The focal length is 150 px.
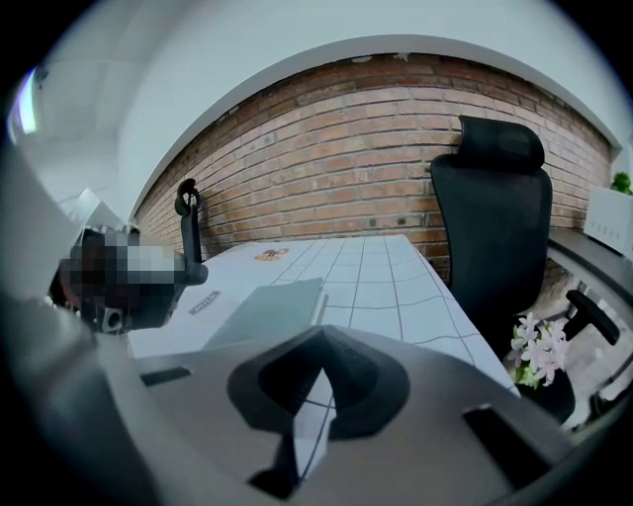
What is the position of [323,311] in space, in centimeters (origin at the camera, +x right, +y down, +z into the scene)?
(0.4, 9.2, 21.9)

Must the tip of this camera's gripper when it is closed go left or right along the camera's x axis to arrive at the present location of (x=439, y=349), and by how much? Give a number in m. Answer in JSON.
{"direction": "right", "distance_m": 0.131}

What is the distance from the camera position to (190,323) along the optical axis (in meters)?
0.211

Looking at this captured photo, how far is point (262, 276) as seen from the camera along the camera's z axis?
1.202 feet

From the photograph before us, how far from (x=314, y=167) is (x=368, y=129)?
0.244 m

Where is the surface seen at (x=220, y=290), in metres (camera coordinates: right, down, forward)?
(-0.253, 0.095, 0.323)

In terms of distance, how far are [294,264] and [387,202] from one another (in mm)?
398

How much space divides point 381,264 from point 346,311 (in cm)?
16.0

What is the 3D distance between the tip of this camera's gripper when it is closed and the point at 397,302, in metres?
0.157

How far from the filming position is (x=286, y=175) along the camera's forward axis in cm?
57.5

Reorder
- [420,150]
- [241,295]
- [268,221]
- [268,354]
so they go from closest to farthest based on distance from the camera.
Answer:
[268,354], [241,295], [420,150], [268,221]

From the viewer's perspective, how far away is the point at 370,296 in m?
0.230

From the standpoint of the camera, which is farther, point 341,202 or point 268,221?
point 268,221

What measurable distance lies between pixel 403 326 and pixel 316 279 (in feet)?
0.631

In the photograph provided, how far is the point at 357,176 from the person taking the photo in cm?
50.2

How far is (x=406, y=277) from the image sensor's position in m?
0.254

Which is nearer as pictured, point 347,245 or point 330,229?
point 347,245

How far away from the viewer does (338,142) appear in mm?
472

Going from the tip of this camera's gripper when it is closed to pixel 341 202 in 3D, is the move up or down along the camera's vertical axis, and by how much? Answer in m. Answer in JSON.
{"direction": "up", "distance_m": 0.246}

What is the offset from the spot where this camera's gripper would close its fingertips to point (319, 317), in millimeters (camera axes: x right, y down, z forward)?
(5, 44, 102)

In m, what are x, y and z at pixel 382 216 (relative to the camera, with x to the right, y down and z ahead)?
(0.230, -0.133, 0.532)

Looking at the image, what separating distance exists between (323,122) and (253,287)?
60.6cm

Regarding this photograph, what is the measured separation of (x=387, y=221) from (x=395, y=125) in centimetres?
35.6

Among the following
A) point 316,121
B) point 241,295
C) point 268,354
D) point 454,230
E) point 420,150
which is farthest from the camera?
point 316,121

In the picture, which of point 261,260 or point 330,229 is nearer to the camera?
point 261,260

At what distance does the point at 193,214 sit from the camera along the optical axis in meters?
0.523

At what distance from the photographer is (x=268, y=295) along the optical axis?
27.6cm
